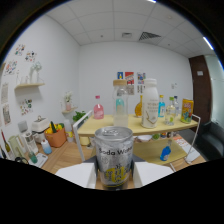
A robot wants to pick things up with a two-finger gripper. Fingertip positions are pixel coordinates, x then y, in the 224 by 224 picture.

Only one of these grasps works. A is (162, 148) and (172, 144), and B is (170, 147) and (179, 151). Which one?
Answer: A

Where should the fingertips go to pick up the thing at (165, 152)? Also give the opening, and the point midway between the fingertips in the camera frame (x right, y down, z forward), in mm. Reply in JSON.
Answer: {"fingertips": [[162, 146], [173, 148]], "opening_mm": 53, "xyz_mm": [225, 139, 277]}

